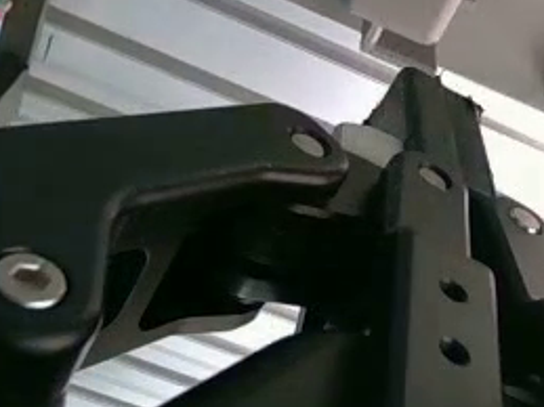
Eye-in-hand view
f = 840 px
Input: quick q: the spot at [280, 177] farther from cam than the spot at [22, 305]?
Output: Yes.
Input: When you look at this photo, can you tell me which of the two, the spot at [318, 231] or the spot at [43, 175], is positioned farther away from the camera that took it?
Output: The spot at [318, 231].
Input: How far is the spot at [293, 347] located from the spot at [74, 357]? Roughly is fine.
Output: Around 2 cm.
